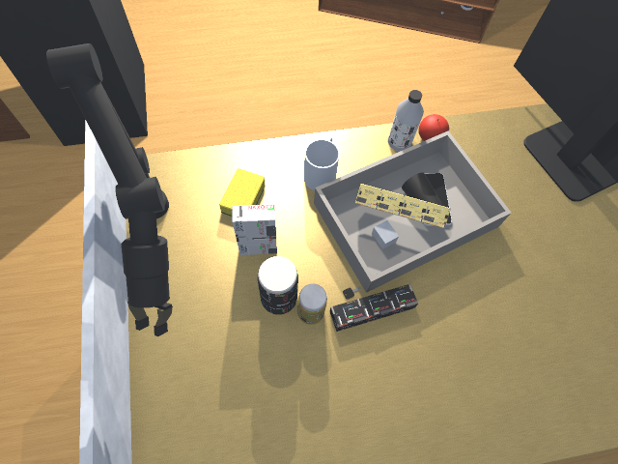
Question: What depth would a depth sensor at the camera report for the box seen at [403, 206]? Tell me briefly.
Answer: 110 cm, roughly.

Question: How far back from the lens is the sponge seen at [242, 190]? Tell me briefly.
Answer: Depth: 116 cm.

Question: Could you work out the distance between the sponge seen at [242, 190] and the box seen at [403, 206]? Answer in a sentence.
Answer: That's roughly 38 cm.

Question: Which one is more in the foreground, pixel [15, 6] or pixel [403, 289]? Tell me briefly.
Answer: pixel [403, 289]

